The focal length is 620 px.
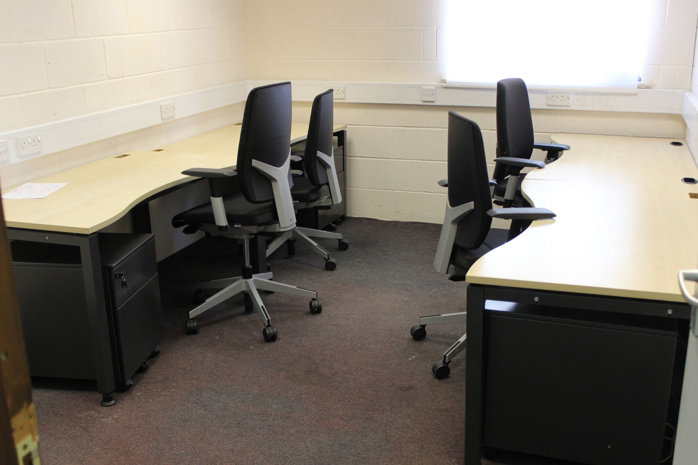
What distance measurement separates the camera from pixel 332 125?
148 inches

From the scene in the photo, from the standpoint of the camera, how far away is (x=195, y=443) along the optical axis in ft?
7.18

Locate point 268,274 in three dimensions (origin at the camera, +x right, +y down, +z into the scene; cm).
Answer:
(-44, 23, 338)

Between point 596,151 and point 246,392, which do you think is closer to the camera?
point 246,392

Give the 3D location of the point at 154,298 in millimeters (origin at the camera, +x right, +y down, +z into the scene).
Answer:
(-856, 291, 2734)

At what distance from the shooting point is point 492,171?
4.45m

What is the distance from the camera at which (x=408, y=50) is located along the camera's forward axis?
14.5 ft

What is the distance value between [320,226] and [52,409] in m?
2.30

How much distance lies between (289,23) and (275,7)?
15 centimetres

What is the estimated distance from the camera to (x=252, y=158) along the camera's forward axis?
9.46ft

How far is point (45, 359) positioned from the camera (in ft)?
8.09

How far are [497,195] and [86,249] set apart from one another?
2154 millimetres

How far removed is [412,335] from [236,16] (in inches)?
115

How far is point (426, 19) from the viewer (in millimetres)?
4316

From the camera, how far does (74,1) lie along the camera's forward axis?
3.11m

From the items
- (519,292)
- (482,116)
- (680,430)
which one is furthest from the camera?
(482,116)

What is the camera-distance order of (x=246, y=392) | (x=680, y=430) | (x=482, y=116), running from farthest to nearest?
(x=482, y=116)
(x=246, y=392)
(x=680, y=430)

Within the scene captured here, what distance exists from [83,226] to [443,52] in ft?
9.56

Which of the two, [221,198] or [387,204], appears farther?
[387,204]

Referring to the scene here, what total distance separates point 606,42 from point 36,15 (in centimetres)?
327

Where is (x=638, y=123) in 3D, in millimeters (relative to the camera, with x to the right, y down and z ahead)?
(1871, -705, 4004)

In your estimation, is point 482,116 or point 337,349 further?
point 482,116

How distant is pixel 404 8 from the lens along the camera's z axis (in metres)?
4.36
